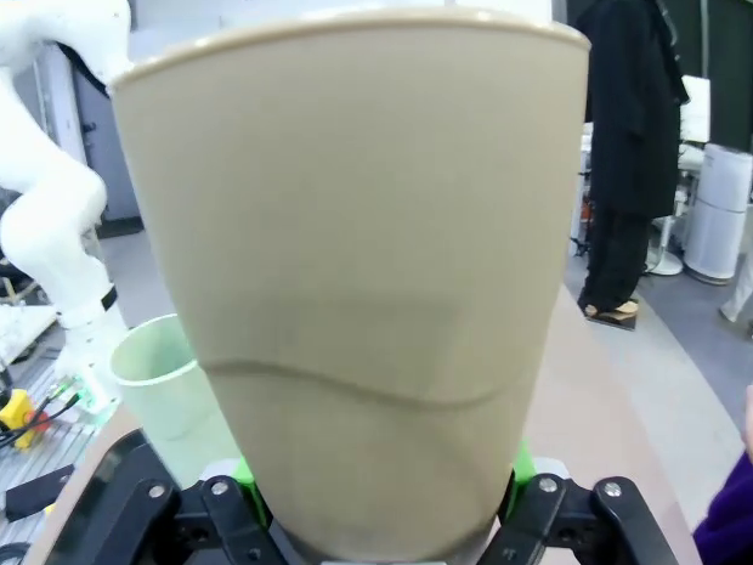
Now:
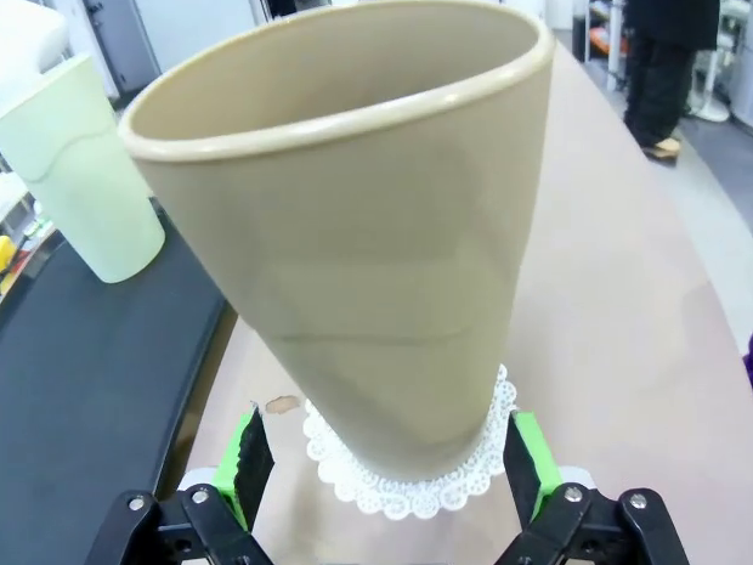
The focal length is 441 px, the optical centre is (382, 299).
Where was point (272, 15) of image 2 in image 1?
hidden
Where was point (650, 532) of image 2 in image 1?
on the gripper
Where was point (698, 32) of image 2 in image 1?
[658, 199]
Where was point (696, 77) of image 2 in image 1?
[652, 233]
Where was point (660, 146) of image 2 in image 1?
[620, 310]
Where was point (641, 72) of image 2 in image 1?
[603, 242]
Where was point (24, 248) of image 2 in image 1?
[47, 410]
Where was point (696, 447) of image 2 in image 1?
out of view
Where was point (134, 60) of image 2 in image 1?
[116, 189]
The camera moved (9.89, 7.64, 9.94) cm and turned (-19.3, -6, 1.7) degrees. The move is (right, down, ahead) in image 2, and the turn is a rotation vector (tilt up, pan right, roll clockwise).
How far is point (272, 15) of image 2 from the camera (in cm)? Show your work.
Same point in image 1: hidden, so can't triangulate
Depth by eye: about 304.2 cm
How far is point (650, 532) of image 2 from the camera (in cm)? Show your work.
Same point in image 1: it moves with the camera, so can't triangulate
Depth by eye: about 7.3 cm
